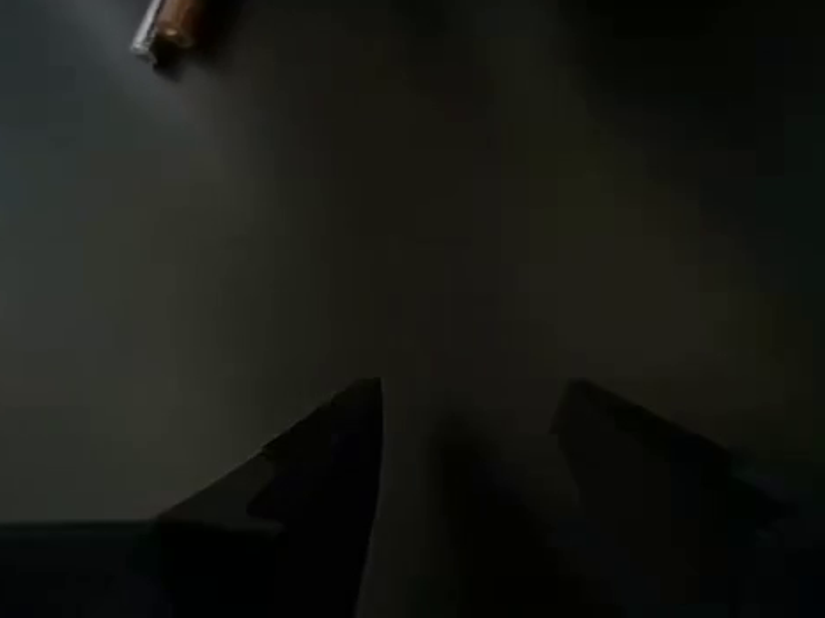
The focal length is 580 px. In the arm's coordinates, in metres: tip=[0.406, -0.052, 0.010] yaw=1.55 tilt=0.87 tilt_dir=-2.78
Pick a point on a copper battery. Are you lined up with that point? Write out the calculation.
Copper battery: at (177, 13)
Where the gripper would land if lowered straight down: (484, 413)
Offset right in the image ≈ -0.101 m
Offset up in the image ≈ 0.149 m
Image right, in the arm's axes = (cos(yaw), sin(yaw)) = (cos(1.55), sin(1.55)) = (0.021, 1.000)
Image up, in the arm's axes = (-sin(yaw), cos(yaw)) = (-1.000, 0.021)
Move = offset right × image right + offset up × image up = -0.101 × (0.021, 1.000) + 0.149 × (-1.000, 0.021) = (-0.151, -0.098) m
Target = tip + move = (0.406, -0.052) + (-0.151, -0.098) = (0.255, -0.150) m
Distance to move = √((-0.151)² + (-0.098)²) = 0.180 m
Lined up (within 0.02 m)? 0.180 ≥ 0.02, so no
